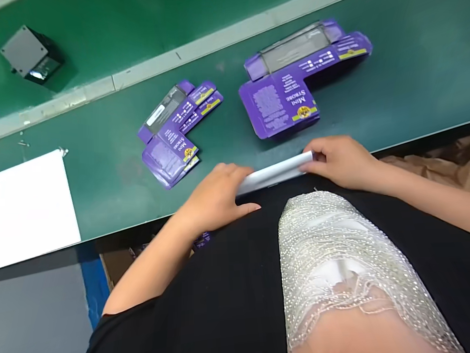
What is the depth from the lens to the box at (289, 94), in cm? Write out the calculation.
Opposite edges: (245, 109), (371, 43)
Physical span across the view ≈ 22.6 cm
Span in pixels = sqrt((371 - 245)^2 + (109 - 43)^2) = 142 px
Focal length ≈ 200 px
Distance = focal length * physical span / span in pixels = 200 * 22.6 / 142 = 31.8 cm
